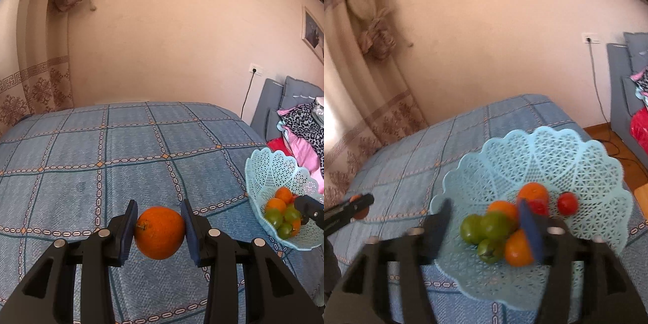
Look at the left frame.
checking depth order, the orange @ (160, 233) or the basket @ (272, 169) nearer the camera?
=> orange
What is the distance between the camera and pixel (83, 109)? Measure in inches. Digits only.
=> 16.9
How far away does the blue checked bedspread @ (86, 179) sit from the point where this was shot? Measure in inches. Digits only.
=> 9.4
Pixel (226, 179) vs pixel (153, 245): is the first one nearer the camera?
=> No.
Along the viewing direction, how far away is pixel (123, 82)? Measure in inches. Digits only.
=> 38.2
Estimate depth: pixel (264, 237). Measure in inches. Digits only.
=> 7.2
